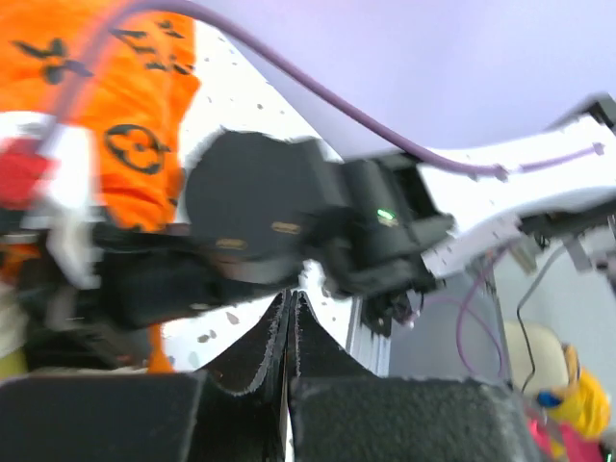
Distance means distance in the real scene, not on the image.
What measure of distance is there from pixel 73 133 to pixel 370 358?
0.53m

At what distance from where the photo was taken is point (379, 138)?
2.672 feet

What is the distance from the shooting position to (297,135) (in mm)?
721

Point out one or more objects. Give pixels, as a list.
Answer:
- pillowcase (136, 107)

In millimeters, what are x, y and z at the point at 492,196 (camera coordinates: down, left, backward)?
(-24, -117, -245)

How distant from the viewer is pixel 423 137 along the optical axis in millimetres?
796

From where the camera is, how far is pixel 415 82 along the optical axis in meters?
0.72

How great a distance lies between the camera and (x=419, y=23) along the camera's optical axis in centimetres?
65.1

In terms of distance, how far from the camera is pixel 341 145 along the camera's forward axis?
0.84m

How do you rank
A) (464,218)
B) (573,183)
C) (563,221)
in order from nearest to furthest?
(464,218)
(573,183)
(563,221)

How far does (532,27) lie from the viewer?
621 mm

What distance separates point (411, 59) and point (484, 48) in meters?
0.13

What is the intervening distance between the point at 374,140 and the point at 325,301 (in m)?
0.41

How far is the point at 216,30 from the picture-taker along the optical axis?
0.67 metres

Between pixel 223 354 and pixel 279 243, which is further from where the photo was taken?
pixel 279 243

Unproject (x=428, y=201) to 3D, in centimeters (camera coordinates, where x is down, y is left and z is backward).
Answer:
(-2.0, -7.1, -23.1)

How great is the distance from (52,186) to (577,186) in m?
0.32

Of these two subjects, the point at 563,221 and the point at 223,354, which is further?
the point at 563,221
